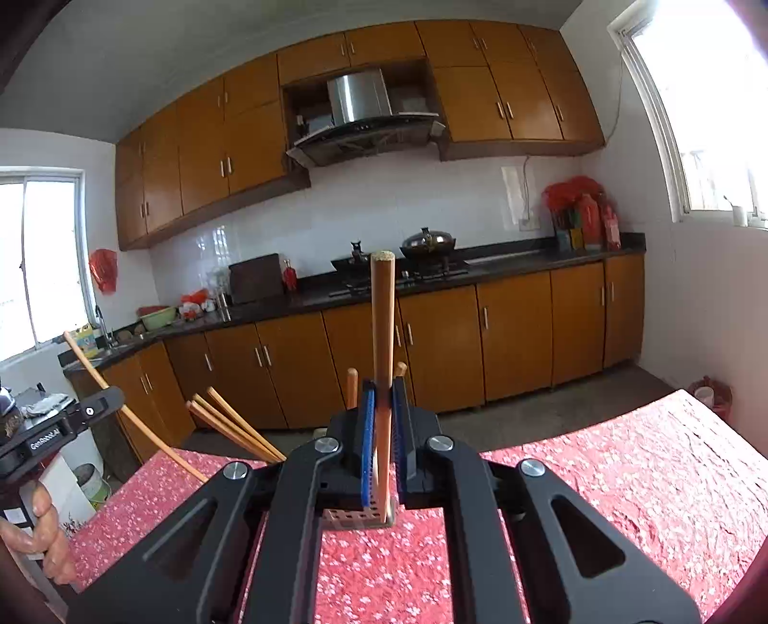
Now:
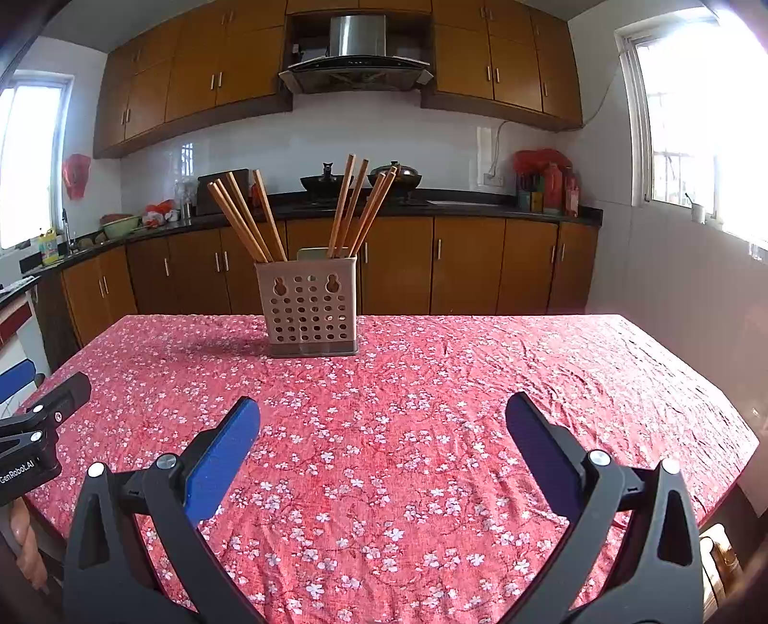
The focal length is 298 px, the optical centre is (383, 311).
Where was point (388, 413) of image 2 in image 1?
[419, 603]
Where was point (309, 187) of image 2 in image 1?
[341, 269]
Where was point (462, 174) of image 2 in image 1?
[496, 224]
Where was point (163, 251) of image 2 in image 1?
[202, 347]
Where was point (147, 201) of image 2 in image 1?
[181, 291]
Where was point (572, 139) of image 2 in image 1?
[598, 159]
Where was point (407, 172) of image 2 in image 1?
[439, 238]
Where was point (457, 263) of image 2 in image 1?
[506, 329]
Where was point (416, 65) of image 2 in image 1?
[425, 118]
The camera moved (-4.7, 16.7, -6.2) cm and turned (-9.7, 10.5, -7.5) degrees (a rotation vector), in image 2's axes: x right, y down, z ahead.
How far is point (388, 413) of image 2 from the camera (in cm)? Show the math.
Match in image 1: (419, 603)
Lens distortion: too large to triangulate
Depth ≈ 31.3 cm
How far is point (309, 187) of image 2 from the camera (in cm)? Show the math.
Match in image 1: (341, 269)
Lens distortion: too large to triangulate
Depth ≈ 156.0 cm
